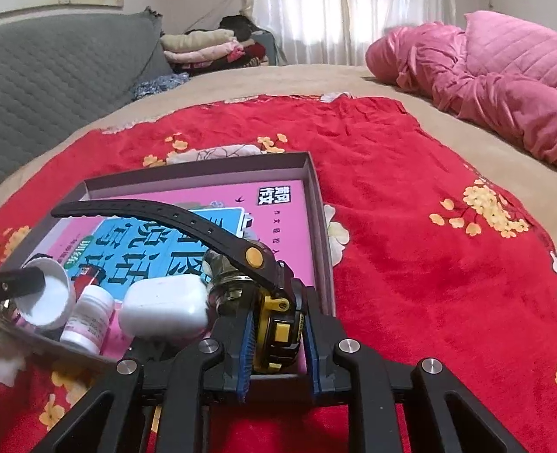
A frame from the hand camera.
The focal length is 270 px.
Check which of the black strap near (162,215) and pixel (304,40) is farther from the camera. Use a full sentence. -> Between the black strap near (162,215) and pixel (304,40), the more distant from the lens is pixel (304,40).
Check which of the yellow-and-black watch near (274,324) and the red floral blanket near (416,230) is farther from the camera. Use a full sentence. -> Between the yellow-and-black watch near (274,324) and the red floral blanket near (416,230), the more distant from the lens is the red floral blanket.
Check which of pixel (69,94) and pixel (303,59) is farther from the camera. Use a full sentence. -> Between pixel (69,94) and pixel (303,59), the more distant from the lens is pixel (303,59).
